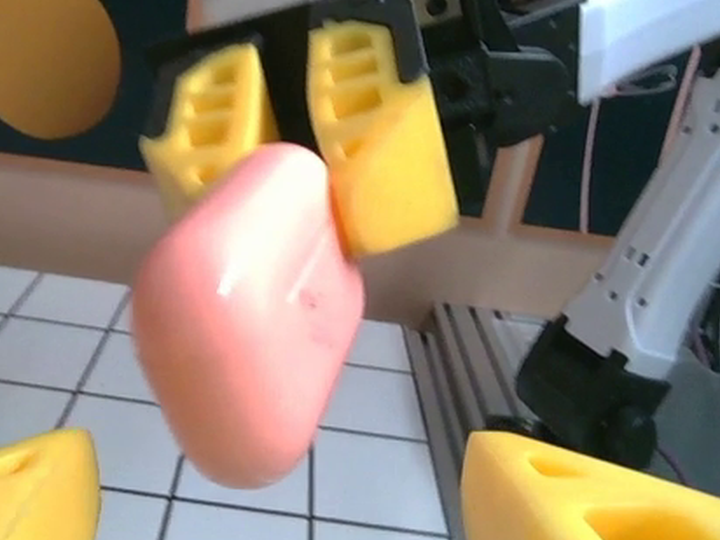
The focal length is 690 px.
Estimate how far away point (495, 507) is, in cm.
8.1
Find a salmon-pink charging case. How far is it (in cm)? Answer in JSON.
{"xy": [247, 304], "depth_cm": 9.4}
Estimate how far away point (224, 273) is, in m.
0.09
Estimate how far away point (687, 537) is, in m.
0.07
